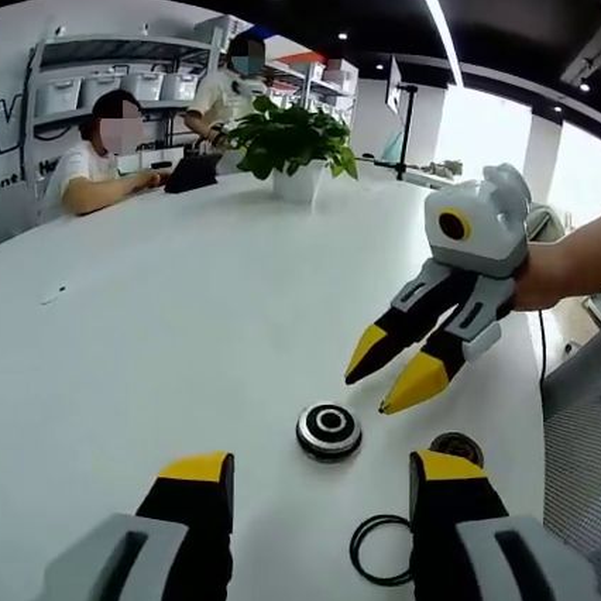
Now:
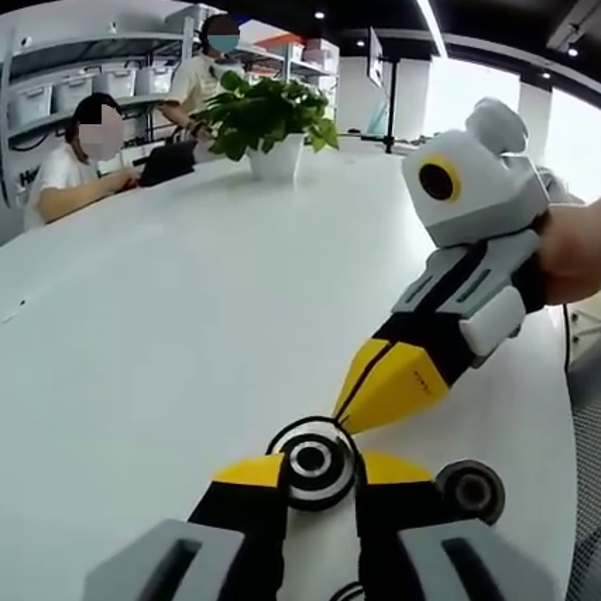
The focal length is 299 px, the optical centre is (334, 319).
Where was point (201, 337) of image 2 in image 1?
[244, 332]
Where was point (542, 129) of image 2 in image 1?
[550, 162]
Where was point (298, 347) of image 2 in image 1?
[325, 345]
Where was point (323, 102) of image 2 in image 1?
[346, 131]
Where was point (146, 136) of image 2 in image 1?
[165, 140]
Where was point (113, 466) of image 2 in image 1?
[169, 427]
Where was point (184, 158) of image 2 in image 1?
[208, 170]
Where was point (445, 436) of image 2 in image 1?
[438, 417]
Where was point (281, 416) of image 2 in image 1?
[314, 394]
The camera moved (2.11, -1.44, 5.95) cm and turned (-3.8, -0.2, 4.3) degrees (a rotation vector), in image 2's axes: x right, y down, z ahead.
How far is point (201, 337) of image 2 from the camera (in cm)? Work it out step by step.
Match in image 1: (244, 332)
Lens distortion: too large to triangulate
Estimated depth ≈ 22.3 cm
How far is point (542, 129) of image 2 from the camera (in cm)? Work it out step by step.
Match in image 1: (550, 162)
Lens distortion: too large to triangulate
Estimated depth ≈ 300.7 cm
